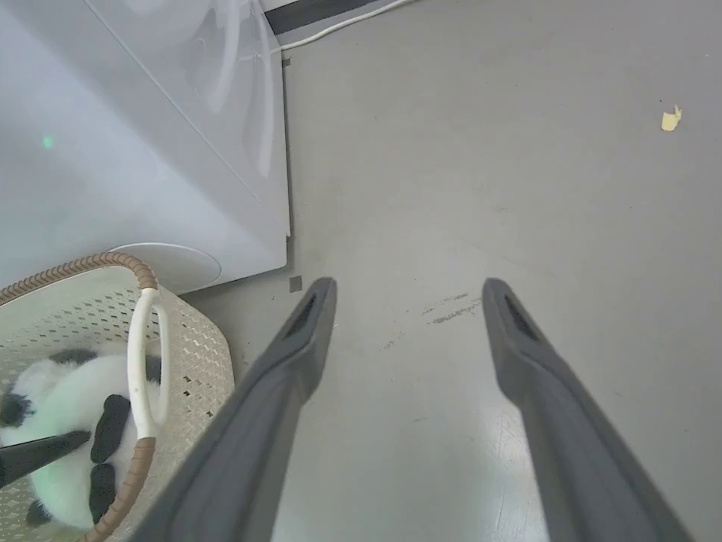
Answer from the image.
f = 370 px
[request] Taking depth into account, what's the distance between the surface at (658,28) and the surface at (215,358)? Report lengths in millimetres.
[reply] About 726 mm.
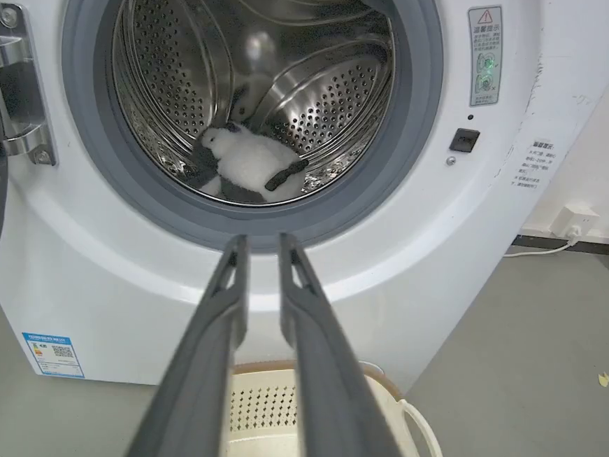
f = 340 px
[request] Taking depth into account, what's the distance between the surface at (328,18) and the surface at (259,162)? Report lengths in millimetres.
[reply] About 292 mm.
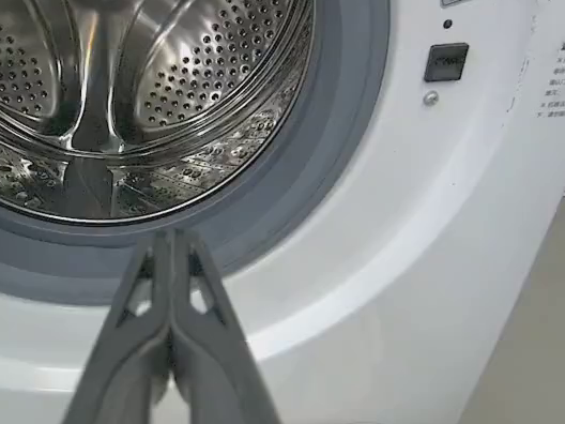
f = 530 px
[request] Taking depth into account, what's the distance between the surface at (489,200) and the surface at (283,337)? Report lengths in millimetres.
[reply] About 176 mm.
